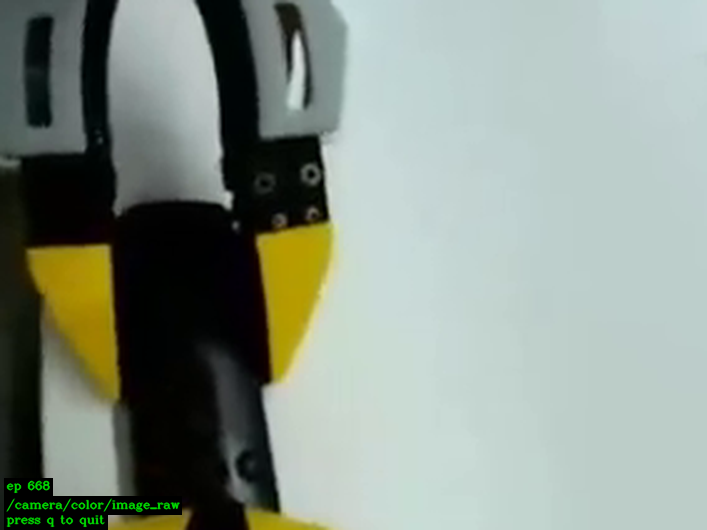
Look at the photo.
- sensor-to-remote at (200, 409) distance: 13.0 centimetres
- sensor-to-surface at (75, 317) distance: 11.6 centimetres
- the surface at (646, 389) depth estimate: 20.4 centimetres
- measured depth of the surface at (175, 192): 17.6 centimetres
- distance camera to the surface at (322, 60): 12.4 centimetres
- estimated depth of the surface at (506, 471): 16.6 centimetres
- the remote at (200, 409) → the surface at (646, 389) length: 18.7 centimetres
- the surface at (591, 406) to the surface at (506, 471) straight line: 5.0 centimetres
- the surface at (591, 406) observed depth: 19.0 centimetres
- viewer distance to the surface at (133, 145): 18.0 centimetres
